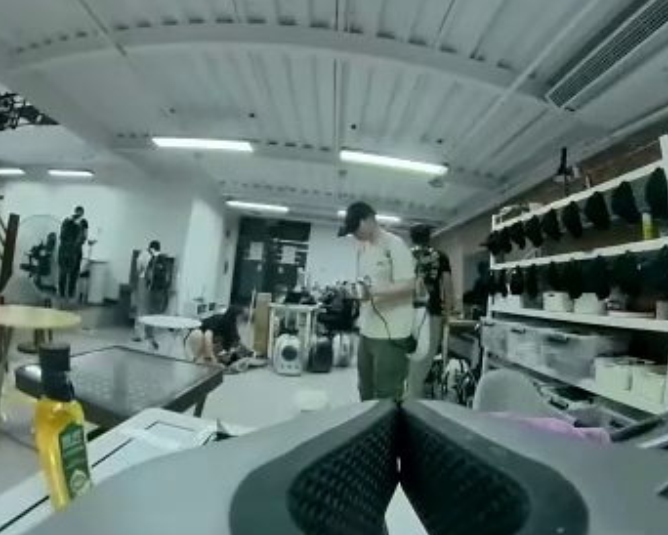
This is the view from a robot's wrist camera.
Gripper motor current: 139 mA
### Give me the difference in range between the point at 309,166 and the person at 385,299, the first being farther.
Around 2.70 meters

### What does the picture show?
A wide-angle view past a gripper's fingers shows a workshop-like room with several people, tables, a bottle of yellow liquid and stocked white shelves.

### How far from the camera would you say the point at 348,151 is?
Around 3.16 meters

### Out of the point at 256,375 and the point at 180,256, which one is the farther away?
The point at 180,256

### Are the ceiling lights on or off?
On

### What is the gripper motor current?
139 mA

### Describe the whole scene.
A gripper's two dark textured fingers point into a busy workshop-like room with a white ribbed ceiling and long lights. A bottle of yellow liquid stands on the left near a dark-topped table, and several people are standing or crouching further back. On the right, white shelves hold rows of dark items above clear bins and white boxes.

